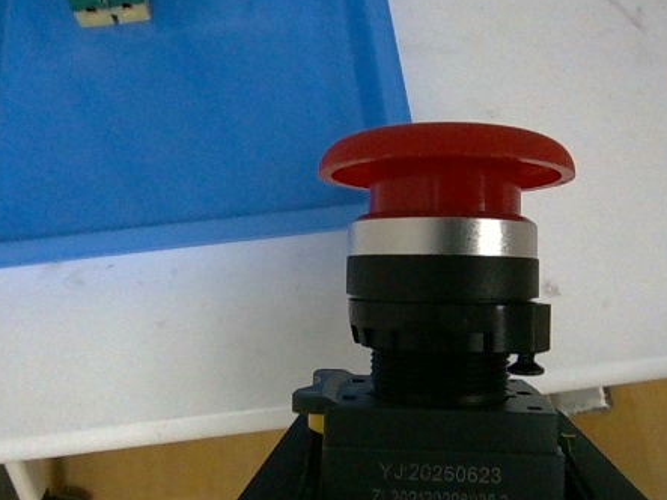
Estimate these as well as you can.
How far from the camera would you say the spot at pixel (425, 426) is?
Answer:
Around 7.5 centimetres.
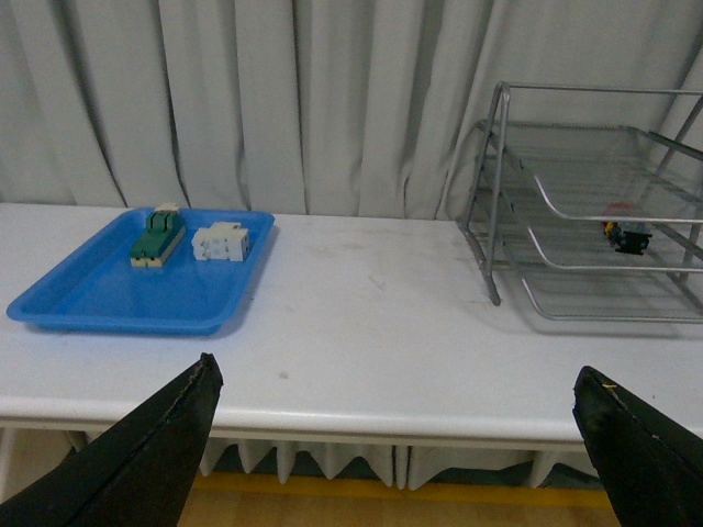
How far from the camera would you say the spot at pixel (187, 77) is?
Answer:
Around 66.6 centimetres.
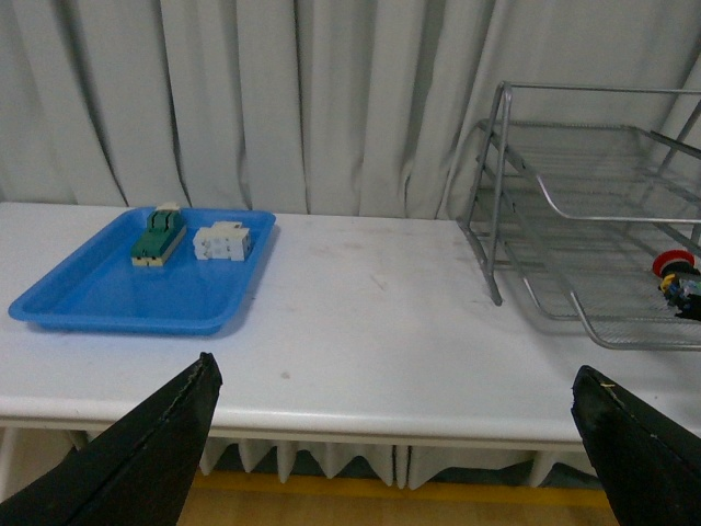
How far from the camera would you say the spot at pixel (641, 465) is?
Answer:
Around 7.9 centimetres.
